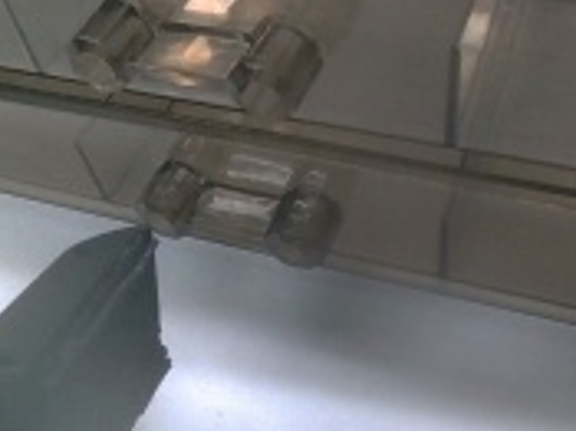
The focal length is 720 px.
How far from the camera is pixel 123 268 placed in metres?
0.081

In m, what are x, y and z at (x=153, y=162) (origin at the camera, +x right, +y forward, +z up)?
(-0.024, 0.132, 0.010)

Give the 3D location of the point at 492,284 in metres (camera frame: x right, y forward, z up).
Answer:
(0.036, 0.122, -0.012)

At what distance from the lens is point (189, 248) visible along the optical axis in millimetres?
145

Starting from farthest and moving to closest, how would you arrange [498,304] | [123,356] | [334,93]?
[498,304], [334,93], [123,356]

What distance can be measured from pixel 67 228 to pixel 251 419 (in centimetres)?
6.0

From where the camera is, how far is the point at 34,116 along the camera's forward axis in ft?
0.442

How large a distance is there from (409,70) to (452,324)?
0.170 feet

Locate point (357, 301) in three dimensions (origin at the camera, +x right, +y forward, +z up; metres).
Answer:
(0.013, 0.132, -0.016)

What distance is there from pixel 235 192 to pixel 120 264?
0.049m

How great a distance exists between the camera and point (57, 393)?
0.066 m

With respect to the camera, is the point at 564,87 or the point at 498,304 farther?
the point at 498,304

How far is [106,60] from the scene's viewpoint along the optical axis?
0.100 m

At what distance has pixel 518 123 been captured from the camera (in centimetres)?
9.3

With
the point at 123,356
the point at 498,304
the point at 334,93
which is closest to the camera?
the point at 123,356

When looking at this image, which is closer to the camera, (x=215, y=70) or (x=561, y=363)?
(x=215, y=70)

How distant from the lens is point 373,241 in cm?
12.5

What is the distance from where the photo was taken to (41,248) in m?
0.151

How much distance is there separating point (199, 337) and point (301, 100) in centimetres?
5.5

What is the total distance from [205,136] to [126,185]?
29 millimetres

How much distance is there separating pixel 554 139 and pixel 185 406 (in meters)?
0.075

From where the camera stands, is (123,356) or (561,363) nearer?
(123,356)

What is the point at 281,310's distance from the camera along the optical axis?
0.133 metres
